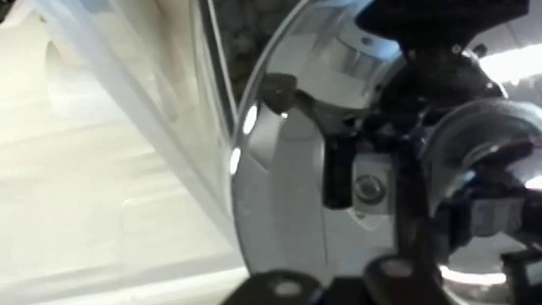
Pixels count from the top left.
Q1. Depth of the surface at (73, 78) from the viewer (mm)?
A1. The depth is 325 mm.

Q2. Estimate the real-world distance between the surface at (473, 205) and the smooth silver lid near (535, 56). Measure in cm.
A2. approx 4.1 cm

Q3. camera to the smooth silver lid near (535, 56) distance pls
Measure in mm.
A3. Estimated at 158 mm.

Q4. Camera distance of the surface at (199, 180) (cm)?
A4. 23.9 cm.

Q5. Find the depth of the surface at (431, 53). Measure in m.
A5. Its depth is about 0.161 m.

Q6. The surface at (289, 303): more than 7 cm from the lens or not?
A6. yep

